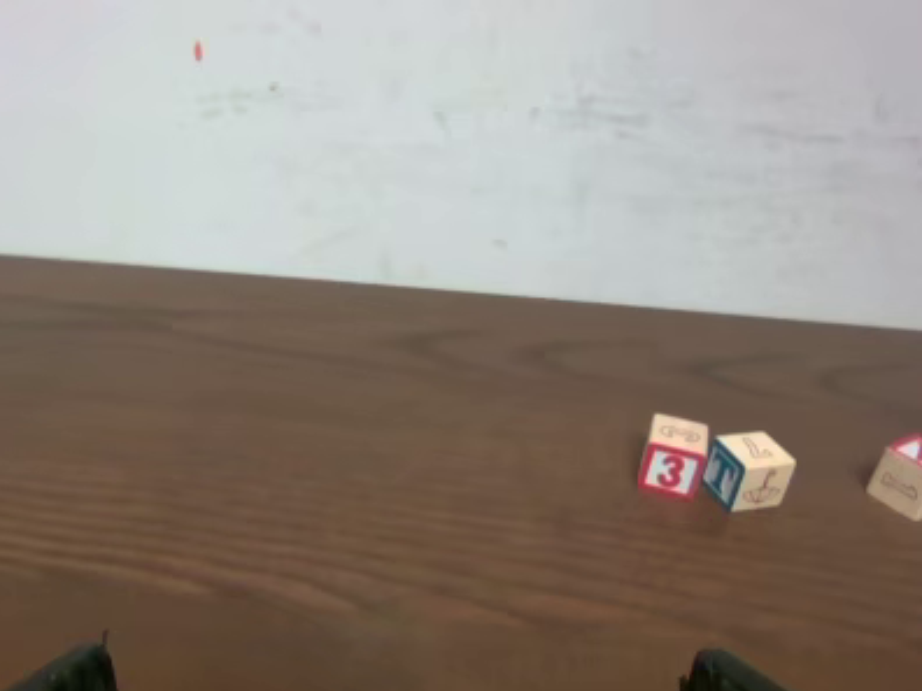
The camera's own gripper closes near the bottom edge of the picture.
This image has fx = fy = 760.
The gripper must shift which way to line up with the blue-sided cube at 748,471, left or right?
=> right
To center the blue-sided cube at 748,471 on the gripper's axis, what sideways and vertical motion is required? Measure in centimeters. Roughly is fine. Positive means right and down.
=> [17, 11]
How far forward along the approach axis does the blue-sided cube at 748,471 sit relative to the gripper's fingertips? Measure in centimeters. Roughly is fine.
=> 25
